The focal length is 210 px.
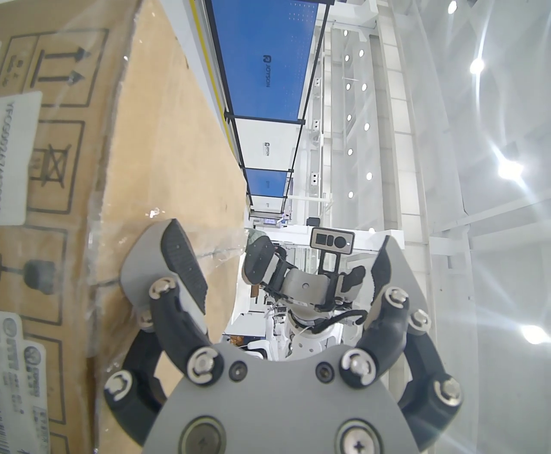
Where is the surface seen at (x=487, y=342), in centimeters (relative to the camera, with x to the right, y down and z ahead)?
(358.3, 202.0, 325.4)

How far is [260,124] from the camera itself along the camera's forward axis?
9.919 feet

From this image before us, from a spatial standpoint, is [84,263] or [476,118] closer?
[84,263]

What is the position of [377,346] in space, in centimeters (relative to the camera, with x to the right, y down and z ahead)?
(3.0, 3.8, 6.3)

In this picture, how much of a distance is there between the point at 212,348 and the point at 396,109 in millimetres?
6368

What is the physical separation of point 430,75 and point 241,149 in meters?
4.599

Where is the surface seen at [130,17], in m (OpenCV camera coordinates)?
(-0.058, -0.081, 0.071)

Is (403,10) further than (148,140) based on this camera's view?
Yes

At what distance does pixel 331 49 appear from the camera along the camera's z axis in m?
6.907

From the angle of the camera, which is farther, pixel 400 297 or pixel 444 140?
pixel 444 140

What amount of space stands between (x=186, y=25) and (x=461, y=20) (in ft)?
17.716

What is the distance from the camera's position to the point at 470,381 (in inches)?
133.04

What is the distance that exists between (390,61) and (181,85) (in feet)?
23.527

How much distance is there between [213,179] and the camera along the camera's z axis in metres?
0.185

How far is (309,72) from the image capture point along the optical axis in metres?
2.248

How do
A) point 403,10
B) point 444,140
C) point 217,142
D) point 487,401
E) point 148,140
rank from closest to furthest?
point 148,140, point 217,142, point 487,401, point 444,140, point 403,10

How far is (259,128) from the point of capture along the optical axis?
10.189ft

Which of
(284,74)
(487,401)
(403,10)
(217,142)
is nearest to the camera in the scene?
(217,142)

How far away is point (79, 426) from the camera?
62 mm

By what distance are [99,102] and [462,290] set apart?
5294 mm

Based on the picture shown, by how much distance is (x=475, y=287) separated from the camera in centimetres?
356.0

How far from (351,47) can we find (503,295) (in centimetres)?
819.8

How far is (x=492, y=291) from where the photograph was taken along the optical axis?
3.272m
